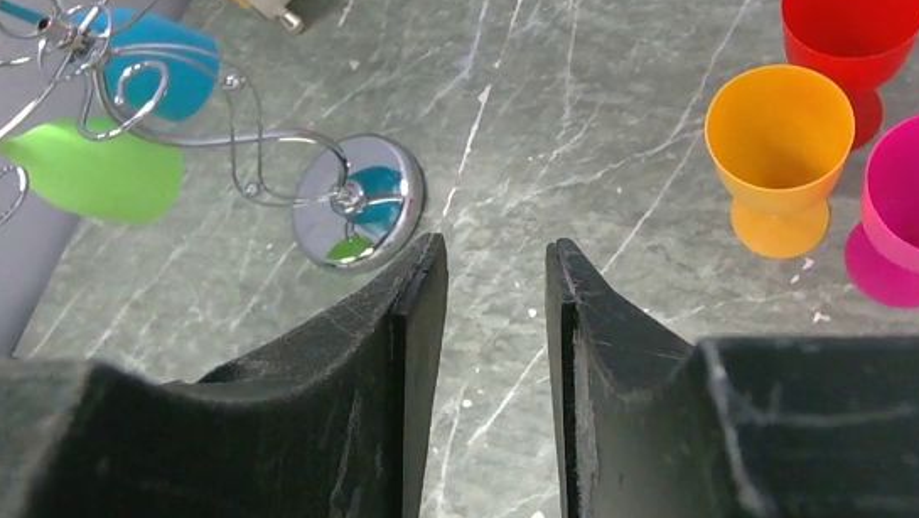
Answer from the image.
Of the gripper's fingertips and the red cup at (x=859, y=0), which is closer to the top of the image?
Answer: The red cup at (x=859, y=0).
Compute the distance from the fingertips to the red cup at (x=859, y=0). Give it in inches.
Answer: Approx. 15.5 inches.
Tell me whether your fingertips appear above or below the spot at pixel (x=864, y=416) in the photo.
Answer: Above.
